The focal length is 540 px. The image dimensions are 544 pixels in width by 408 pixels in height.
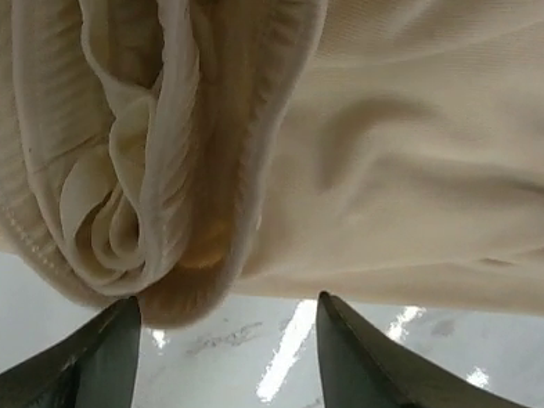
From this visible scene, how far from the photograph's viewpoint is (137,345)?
0.14 meters

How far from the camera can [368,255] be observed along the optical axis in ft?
0.71

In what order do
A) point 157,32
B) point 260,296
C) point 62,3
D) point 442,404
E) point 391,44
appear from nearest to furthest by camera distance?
point 442,404, point 62,3, point 157,32, point 391,44, point 260,296

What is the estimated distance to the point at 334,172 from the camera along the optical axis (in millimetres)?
193

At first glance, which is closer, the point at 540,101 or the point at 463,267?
the point at 540,101

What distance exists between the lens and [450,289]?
267 millimetres

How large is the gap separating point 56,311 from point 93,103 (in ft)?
0.36

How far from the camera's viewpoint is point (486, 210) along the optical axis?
22.4cm

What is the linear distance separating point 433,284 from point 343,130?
112 mm

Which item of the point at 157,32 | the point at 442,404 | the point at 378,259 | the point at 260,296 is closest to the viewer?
the point at 442,404

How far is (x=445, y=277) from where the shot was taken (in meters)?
0.26

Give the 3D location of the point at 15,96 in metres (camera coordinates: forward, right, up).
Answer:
(0.132, -0.064, 0.027)

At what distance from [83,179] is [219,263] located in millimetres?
47

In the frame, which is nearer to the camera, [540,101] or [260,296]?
[540,101]

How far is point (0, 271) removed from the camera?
19.9 cm

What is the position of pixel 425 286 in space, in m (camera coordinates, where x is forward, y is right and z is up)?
(0.261, 0.073, -0.040)

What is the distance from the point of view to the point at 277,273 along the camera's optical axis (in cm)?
21.1

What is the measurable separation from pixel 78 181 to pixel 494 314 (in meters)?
0.24

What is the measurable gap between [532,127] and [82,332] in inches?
6.85

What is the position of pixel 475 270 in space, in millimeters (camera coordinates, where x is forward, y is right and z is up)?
(257, 94, -31)

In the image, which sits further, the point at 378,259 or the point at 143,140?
the point at 378,259

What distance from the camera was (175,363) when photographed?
255mm

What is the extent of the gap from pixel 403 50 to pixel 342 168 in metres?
0.04
